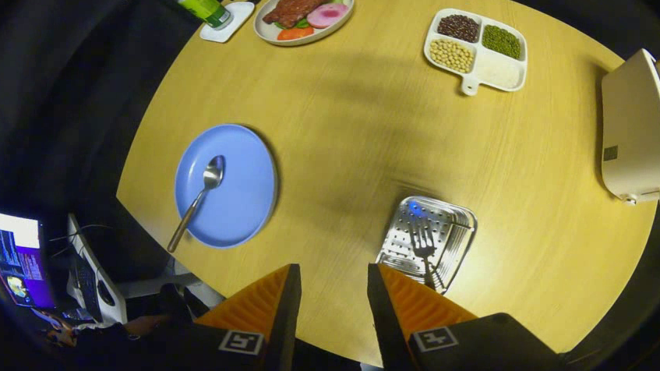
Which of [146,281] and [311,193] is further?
[146,281]

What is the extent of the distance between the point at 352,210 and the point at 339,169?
64 mm

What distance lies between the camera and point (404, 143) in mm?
310

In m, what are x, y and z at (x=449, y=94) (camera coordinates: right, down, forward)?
(0.161, -0.138, 0.297)

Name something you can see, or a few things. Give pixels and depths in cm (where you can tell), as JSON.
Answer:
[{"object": "metal cutlery holder", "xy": [429, 242], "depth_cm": 27.0}, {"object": "table", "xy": [375, 137], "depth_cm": 32.3}, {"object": "white toaster", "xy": [639, 129]}, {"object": "lit screen", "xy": [17, 262]}, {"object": "spoon", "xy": [198, 199], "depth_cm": 38.4}, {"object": "white coaster", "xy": [220, 35], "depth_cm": 44.5}]

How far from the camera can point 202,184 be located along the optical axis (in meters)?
0.396

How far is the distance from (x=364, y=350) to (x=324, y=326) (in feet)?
0.232

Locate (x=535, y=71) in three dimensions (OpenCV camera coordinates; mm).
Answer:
(313, -192, 253)

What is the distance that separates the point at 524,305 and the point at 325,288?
278 millimetres

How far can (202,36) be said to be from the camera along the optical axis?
1.520 feet

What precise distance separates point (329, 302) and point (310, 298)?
0.089 feet

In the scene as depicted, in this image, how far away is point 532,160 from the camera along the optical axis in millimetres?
250

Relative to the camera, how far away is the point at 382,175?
314mm

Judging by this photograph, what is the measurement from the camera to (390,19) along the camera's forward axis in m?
0.343

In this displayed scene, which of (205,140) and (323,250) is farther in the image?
(205,140)

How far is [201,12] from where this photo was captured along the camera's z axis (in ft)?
1.223

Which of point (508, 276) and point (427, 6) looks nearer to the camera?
point (508, 276)

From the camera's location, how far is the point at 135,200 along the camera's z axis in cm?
47.6
